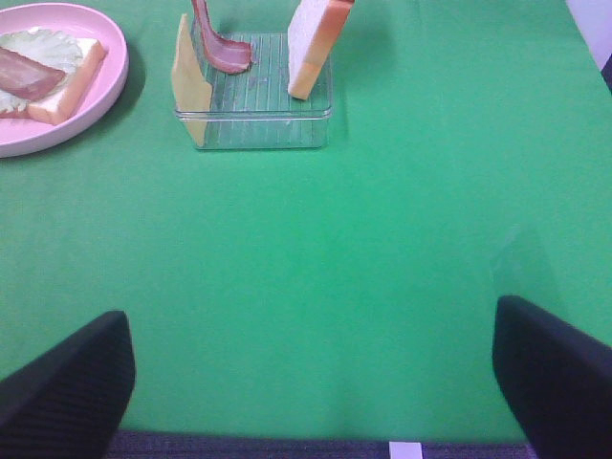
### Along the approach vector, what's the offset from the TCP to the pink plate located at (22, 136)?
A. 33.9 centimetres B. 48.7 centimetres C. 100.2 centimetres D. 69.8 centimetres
A. 33.9 centimetres

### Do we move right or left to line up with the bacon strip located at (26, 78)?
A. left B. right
A. left

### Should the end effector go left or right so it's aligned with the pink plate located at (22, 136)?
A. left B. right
A. left

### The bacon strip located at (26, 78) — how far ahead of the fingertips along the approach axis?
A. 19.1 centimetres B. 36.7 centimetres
B. 36.7 centimetres

